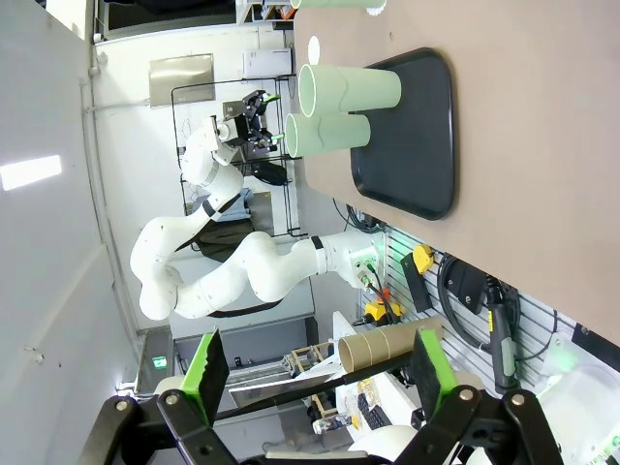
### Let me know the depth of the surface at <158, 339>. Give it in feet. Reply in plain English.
Depth: 14.7 feet.

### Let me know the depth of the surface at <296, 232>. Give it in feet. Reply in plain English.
Depth: 15.4 feet.

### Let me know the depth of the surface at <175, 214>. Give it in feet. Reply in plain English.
Depth: 13.8 feet.

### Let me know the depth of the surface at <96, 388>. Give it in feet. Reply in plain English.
Depth: 9.1 feet.

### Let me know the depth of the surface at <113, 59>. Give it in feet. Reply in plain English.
Depth: 11.6 feet.

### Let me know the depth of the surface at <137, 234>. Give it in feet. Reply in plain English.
Depth: 13.6 feet.

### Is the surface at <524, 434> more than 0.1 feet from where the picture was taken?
Yep

